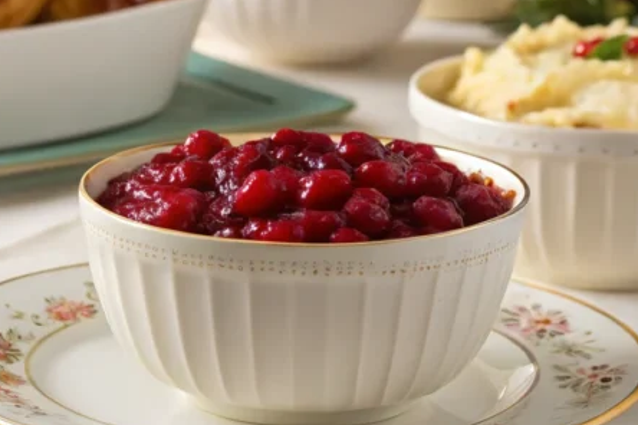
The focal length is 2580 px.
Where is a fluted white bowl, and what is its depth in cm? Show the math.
Pixel: (301, 309)
Opposite edges: (102, 300), (495, 313)
Size in pixels = sqrt((495 - 102)^2 + (313 - 300)^2) = 393 px
Physical size: about 13.4 cm
Distance from the camera = focal length * physical size / size in pixels = 2580 * 13.4 / 393 = 88.0 cm
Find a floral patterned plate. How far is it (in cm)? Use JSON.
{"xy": [145, 418], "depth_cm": 91.0}
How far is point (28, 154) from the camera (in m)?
1.218
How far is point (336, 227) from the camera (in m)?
0.874
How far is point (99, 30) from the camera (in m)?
1.227
